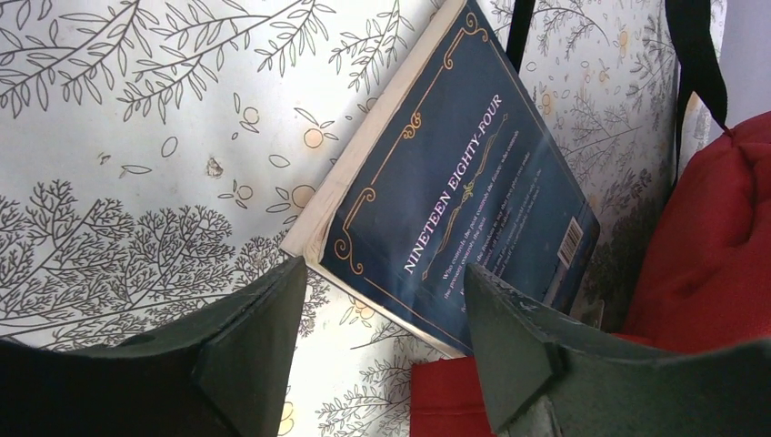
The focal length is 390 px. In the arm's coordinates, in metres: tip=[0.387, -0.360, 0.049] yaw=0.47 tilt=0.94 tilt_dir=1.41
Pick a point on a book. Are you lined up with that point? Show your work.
Book: pixel (448, 193)
Where the gripper would land, going straight down: (364, 265)
Gap right in the image: about 0.050 m
Gap up in the image: about 0.026 m
Image right, in the arm's axes = (cos(yaw), sin(yaw)) = (cos(0.47), sin(0.47)) = (0.892, 0.453)
Image up, in the arm's axes = (-sin(yaw), cos(yaw)) = (-0.453, 0.892)
Move = gap right * image right + gap up * image up = 0.050 * (0.892, 0.453) + 0.026 * (-0.453, 0.892) = (0.033, 0.046) m
New position = tip + move = (0.387, -0.360) + (0.033, 0.046) = (0.420, -0.314) m
Distance to move = sqrt(0.033^2 + 0.046^2) = 0.057 m
Lined up (within 0.02 m)? 0.057 >= 0.02, so no
